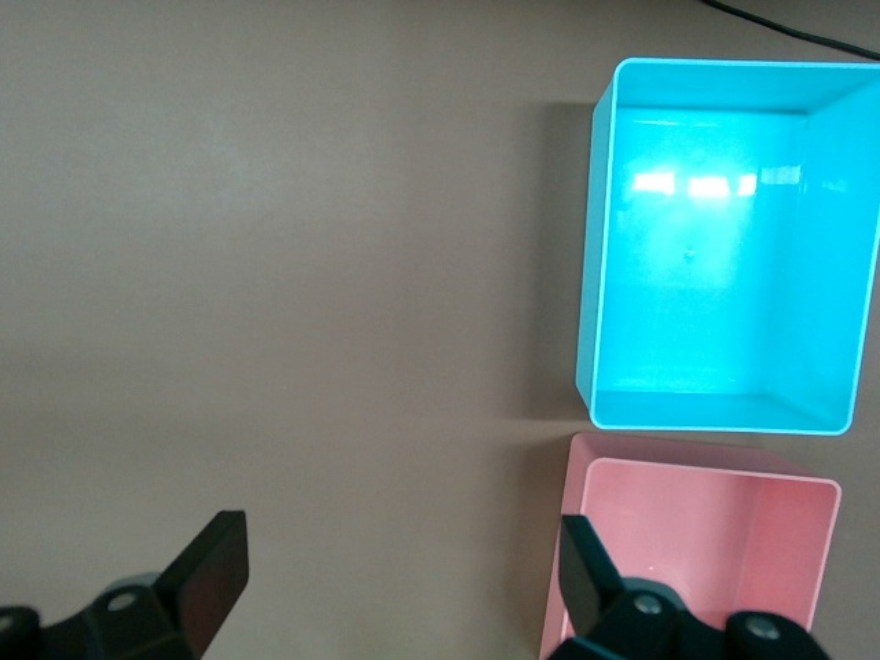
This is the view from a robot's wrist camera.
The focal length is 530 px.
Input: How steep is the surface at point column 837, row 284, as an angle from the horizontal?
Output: 90°
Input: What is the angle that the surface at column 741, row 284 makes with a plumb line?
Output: 90°
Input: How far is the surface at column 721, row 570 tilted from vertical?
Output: 89°
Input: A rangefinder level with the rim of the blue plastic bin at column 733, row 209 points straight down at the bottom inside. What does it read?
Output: 10 cm
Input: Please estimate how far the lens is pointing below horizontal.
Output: 82°
